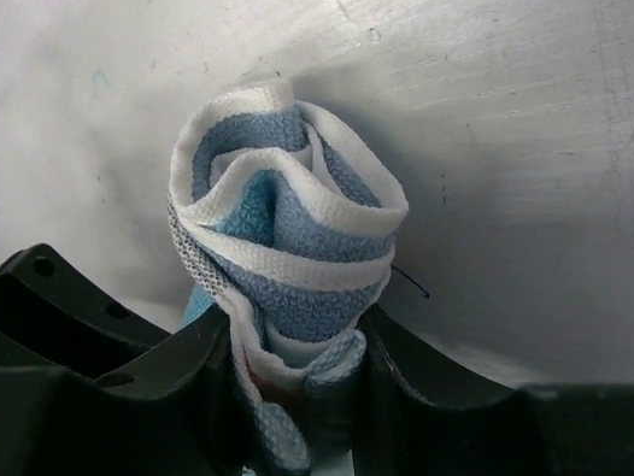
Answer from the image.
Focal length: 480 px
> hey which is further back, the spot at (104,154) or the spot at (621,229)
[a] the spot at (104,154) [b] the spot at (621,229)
a
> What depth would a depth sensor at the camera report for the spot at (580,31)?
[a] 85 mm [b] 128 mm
a
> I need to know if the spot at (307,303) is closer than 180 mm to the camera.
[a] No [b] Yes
b
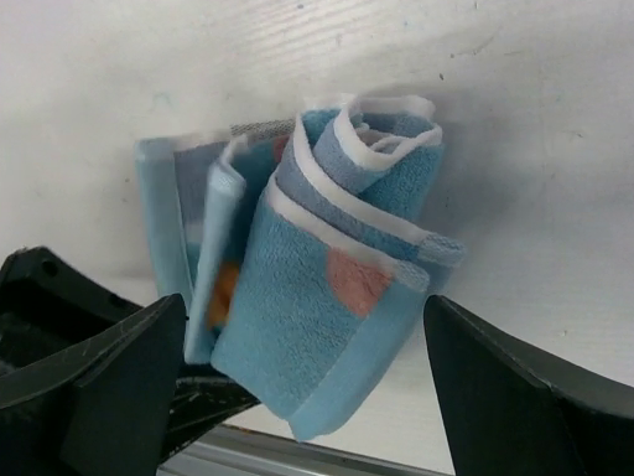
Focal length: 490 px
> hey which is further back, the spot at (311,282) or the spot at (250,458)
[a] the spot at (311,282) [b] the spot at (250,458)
b
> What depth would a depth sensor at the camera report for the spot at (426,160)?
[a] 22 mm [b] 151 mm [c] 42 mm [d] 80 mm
b
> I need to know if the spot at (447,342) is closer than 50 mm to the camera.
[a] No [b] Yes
a
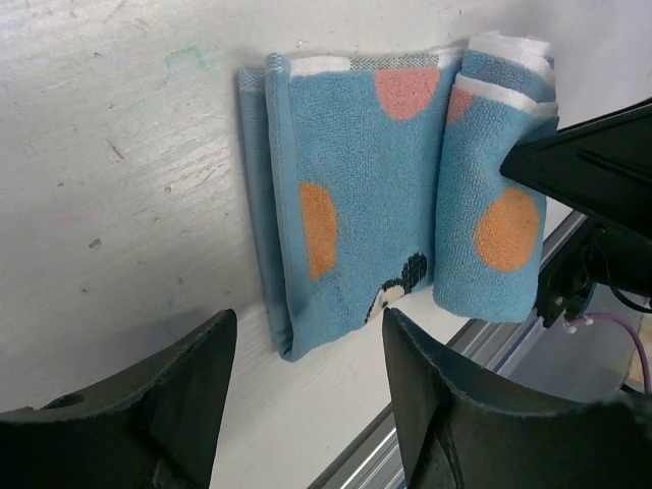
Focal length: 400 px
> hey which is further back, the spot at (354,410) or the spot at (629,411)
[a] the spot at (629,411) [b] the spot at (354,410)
b
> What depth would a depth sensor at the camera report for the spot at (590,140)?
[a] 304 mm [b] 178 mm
b
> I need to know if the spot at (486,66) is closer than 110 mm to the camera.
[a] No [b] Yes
a
